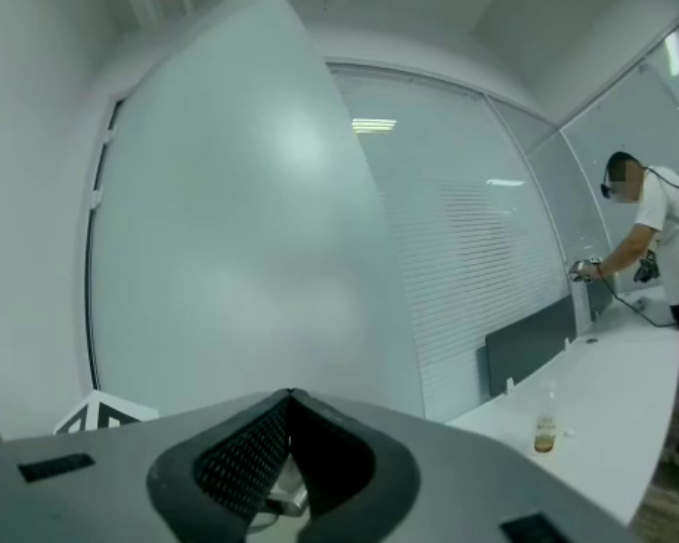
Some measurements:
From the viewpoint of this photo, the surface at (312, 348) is 612 mm away.
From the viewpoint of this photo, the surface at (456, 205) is 886 mm away.
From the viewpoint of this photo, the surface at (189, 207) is 598 mm away.
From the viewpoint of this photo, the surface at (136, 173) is 565 mm away.
